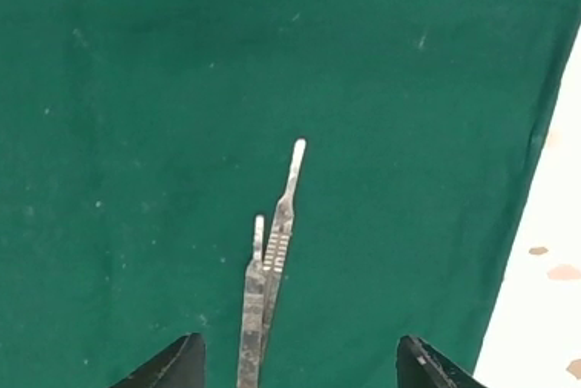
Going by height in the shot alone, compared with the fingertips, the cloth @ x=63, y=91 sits higher.
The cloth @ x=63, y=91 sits 6.0 inches from the gripper's fingertips.
